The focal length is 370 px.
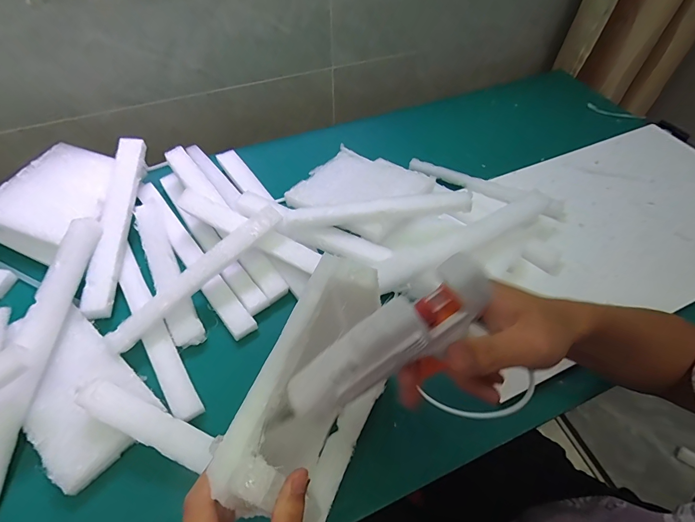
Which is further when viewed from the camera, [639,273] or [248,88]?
[248,88]

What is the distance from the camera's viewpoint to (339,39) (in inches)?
30.79

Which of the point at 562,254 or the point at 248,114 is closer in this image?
the point at 562,254

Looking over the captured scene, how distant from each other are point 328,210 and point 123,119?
49.8cm

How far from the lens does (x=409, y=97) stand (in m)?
0.941

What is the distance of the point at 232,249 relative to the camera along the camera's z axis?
1.507ft

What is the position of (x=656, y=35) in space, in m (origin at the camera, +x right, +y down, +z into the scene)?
(0.640, -0.467, 0.767)

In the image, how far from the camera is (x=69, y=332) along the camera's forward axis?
1.422 feet

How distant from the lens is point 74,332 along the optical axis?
0.435 metres

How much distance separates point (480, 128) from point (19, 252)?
86.1 centimetres

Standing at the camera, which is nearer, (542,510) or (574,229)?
(542,510)

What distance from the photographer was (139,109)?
0.709 metres

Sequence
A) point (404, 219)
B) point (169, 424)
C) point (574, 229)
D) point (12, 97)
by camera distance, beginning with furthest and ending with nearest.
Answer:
point (12, 97) → point (574, 229) → point (404, 219) → point (169, 424)

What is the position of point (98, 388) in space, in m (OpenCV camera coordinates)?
(-0.246, 0.126, 0.366)

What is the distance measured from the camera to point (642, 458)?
1.053m

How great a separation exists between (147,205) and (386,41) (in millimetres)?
614

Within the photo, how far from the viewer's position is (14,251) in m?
0.533

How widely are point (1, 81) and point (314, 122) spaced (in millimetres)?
563

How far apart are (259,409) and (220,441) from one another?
0.027 m

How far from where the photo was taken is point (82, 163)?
0.588 metres

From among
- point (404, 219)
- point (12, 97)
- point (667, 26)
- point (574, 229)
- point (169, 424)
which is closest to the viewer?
point (169, 424)

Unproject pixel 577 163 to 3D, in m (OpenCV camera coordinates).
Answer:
(0.395, -0.169, 0.637)

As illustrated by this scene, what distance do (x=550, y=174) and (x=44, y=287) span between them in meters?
0.731
